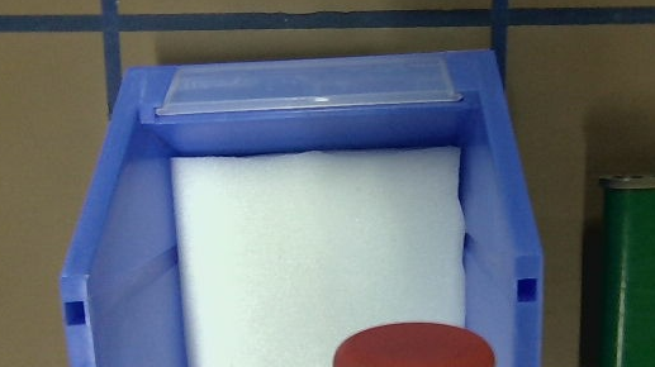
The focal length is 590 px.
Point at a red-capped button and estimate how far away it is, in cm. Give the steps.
Location: (409, 366)
Edges: (333, 366), (493, 366)
Apparent size = 493 - 333 = 160 px
Real size ≈ 3.9 cm
Distance from the camera = focal length * real size / apparent size = 590 * 3.9 / 160 = 14.4 cm
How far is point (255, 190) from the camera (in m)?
0.347
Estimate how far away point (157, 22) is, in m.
0.361
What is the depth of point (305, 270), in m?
0.355
